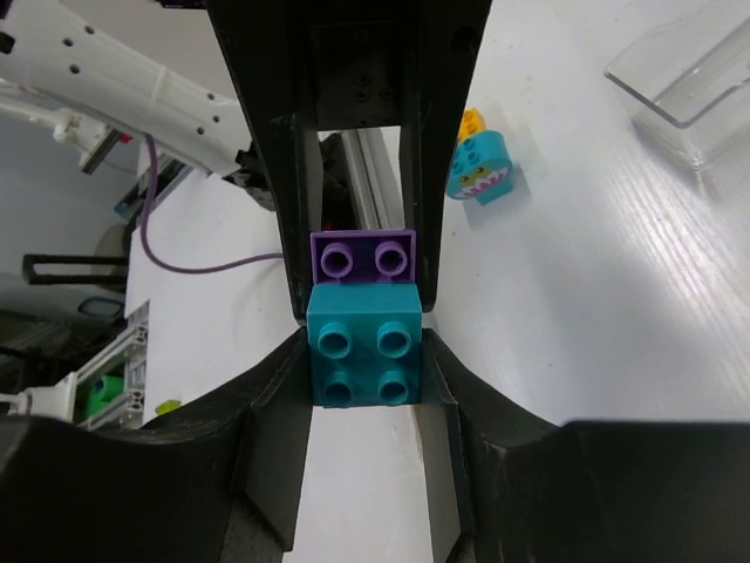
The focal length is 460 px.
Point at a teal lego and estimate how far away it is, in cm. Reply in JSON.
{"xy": [363, 325], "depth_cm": 12.7}
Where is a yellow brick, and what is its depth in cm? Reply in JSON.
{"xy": [472, 123], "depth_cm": 42.0}
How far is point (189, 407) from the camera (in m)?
0.08
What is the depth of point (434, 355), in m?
0.12
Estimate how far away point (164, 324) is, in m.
0.77
